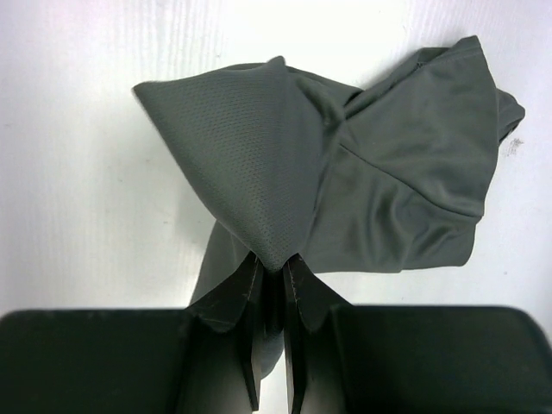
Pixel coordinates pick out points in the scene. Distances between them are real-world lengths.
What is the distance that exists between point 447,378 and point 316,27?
0.266 metres

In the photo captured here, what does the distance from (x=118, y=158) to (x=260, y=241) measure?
170mm

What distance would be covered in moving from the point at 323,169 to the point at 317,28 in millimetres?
105

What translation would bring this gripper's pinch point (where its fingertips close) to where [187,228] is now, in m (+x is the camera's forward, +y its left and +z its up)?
(0.118, 0.067, 0.002)

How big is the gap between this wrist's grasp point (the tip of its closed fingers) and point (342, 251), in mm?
151

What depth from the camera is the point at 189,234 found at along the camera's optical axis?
269mm

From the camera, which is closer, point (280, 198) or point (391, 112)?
point (280, 198)

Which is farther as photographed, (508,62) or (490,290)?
(490,290)

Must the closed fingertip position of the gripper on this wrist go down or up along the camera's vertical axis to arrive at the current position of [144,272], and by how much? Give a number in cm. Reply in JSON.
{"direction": "down", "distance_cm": 3.2}

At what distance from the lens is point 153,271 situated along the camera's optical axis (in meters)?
0.269

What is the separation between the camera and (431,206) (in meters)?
0.286

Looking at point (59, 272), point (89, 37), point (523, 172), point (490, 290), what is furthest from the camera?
point (490, 290)

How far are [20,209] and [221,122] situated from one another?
0.649 ft

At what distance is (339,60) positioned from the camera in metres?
0.261

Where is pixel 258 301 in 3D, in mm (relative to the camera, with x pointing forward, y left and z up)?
(102, 4, -29)

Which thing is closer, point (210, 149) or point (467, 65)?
point (210, 149)

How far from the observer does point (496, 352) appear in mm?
30

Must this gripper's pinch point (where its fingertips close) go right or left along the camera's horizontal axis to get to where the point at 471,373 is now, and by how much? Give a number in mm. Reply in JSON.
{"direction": "right", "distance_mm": 17}

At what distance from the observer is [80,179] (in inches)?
9.38

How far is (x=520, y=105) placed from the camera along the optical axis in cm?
29.4

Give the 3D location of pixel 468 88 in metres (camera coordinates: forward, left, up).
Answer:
(0.270, -0.157, 0.094)

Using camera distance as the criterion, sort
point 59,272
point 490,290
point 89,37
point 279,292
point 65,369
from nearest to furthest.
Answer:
point 65,369 < point 279,292 < point 89,37 < point 59,272 < point 490,290

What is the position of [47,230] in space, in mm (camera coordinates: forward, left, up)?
(242, 162, -18)

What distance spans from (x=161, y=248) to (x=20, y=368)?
0.804 feet

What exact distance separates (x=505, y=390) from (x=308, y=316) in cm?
4.7

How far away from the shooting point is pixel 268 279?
11.5cm

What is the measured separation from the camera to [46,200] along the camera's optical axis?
0.775ft
